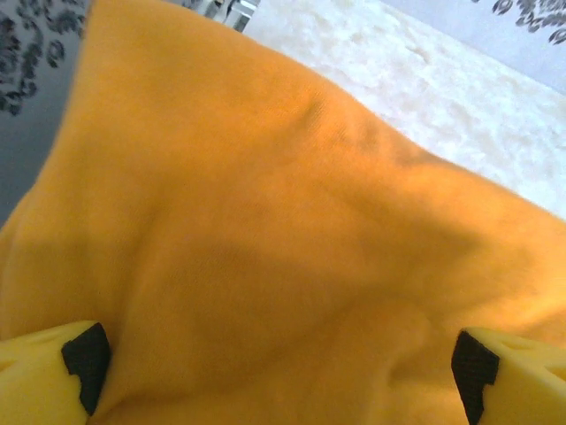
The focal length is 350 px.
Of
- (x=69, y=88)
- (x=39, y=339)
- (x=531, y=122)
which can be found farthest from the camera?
(x=531, y=122)

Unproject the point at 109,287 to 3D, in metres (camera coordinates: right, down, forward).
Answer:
(-0.052, 0.022, 0.106)

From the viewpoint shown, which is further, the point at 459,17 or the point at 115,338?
the point at 459,17

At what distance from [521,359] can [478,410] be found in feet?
0.069

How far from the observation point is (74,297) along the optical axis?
0.102m

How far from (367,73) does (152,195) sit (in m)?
0.237

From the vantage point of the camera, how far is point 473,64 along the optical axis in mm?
330

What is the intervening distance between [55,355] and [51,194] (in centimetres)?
5.4

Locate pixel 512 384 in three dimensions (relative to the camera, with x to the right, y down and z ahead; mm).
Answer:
(49, 35, 72)

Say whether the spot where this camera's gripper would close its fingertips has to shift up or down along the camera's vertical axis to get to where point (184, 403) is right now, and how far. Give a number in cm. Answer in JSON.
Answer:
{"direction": "down", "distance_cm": 2.1}

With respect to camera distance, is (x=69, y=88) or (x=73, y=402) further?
(x=69, y=88)

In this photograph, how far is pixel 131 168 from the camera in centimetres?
11.6

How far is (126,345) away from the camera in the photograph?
0.328 feet

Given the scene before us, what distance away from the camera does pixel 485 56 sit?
33.8 centimetres

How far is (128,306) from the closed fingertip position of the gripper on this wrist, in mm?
48

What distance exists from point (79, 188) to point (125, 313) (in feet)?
0.139

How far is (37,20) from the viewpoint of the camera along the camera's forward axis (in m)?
0.161

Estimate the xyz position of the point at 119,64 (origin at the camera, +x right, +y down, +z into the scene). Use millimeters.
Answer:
(-57, -55, 126)

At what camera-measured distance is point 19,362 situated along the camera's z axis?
69 millimetres

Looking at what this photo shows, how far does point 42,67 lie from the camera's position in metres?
0.175

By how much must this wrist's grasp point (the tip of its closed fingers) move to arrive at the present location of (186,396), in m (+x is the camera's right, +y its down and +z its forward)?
(-0.028, 0.019, 0.009)

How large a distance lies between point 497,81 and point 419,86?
9.4cm

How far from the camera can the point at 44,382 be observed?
0.233 ft

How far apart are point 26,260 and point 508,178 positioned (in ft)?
1.080

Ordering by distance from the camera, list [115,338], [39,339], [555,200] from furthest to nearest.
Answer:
[555,200], [115,338], [39,339]

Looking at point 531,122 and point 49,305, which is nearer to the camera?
point 49,305

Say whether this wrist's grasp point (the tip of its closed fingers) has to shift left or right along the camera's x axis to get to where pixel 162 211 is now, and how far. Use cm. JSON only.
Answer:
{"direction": "left", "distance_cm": 3.9}
